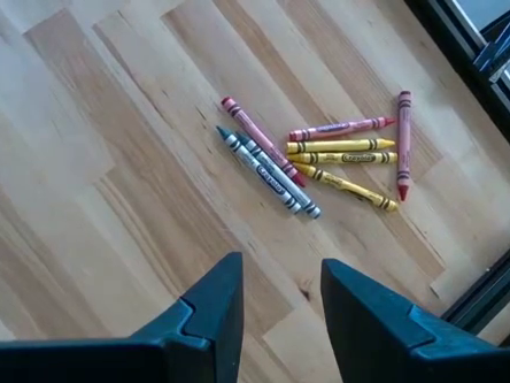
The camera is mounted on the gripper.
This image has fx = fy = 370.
Operator: If someone looked at this image through the back of the sheet, on which side of the yellow crayon at (308, 170) would they see the red crayon at (231, 105), left or right?
Robot: right
Operator: Suppose the robot is aiming for the yellow crayon at (308, 170) but is positioned above the red crayon at (231, 105) by mistake. To fix this, should it move left or right?
Robot: right
